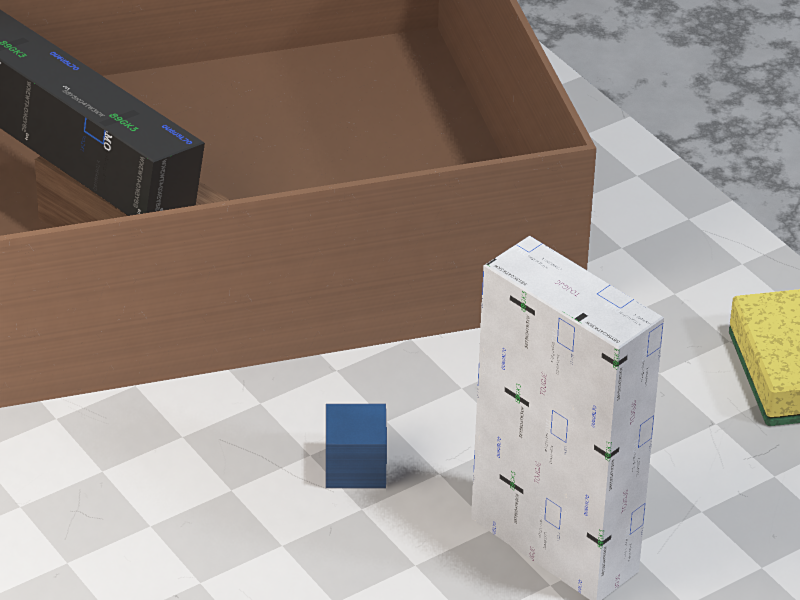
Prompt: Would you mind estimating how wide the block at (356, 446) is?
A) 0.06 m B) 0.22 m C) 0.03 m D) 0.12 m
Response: C)

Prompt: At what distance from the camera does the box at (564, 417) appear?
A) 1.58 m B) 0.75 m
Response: A)

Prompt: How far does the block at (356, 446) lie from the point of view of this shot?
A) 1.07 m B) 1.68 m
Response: B)

